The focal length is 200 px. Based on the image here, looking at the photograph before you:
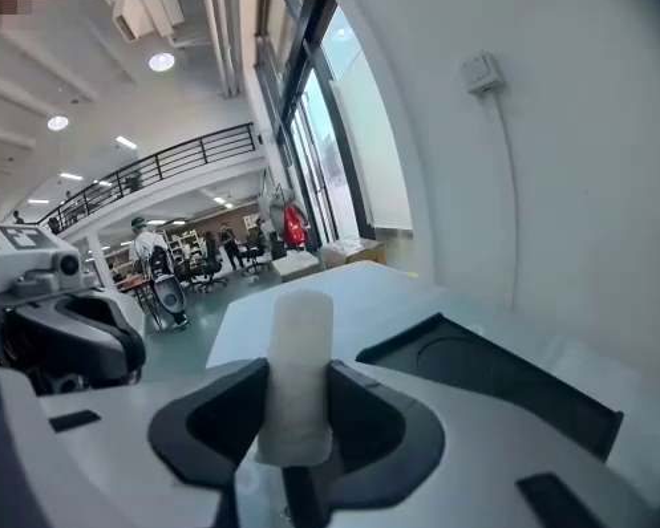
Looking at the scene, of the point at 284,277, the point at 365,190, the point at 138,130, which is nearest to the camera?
the point at 284,277

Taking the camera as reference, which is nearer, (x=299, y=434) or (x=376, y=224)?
(x=299, y=434)

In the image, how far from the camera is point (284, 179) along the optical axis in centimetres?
372.9

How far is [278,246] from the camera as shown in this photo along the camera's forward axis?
384.7 cm

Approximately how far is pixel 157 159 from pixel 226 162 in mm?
1674

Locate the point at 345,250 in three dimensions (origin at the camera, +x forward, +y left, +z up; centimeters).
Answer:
(135.1, -10.8, 9.4)

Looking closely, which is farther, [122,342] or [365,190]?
[365,190]

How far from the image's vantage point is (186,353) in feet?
5.943

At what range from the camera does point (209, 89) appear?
124.82 inches

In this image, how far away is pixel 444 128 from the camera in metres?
0.492

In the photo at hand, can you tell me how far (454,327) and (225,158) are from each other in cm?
516.8

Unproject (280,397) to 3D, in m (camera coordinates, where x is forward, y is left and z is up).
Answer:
(0.085, 0.022, -0.066)

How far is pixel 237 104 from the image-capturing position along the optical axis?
3579 millimetres

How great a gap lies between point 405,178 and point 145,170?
5527 millimetres

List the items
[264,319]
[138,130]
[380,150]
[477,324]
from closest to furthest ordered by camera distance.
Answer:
[477,324] < [264,319] < [380,150] < [138,130]

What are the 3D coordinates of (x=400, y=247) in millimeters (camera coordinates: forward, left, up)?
(1664, -592, 139)

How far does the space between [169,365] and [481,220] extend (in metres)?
2.711

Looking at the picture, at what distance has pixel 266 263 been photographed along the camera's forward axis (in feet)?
14.276

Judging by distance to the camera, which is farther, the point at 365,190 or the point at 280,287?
the point at 365,190

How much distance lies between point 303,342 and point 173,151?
5.528 m

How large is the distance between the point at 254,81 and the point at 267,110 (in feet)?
2.472

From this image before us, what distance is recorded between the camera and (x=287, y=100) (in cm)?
220.6

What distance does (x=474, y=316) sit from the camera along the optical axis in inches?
14.06
